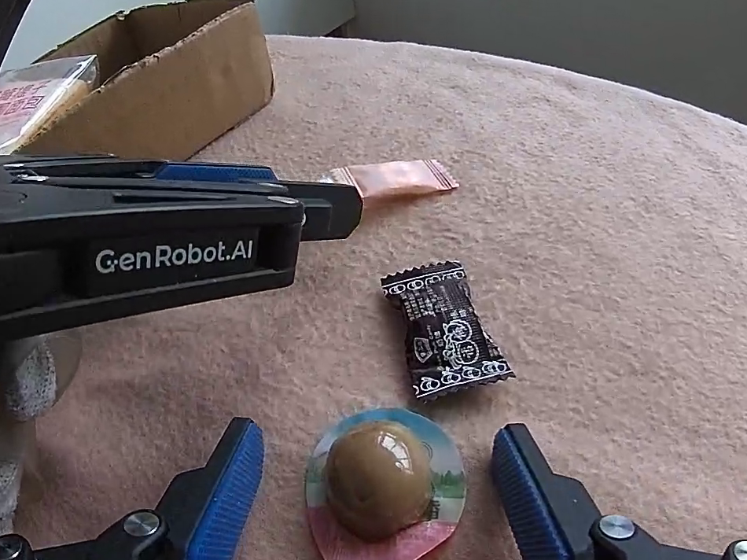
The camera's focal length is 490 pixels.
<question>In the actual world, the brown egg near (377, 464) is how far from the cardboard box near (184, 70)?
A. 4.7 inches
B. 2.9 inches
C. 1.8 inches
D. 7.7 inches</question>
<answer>D</answer>
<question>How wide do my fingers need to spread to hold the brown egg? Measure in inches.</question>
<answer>1.0 inches.</answer>
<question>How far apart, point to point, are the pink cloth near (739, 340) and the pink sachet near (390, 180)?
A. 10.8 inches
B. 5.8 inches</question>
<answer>B</answer>
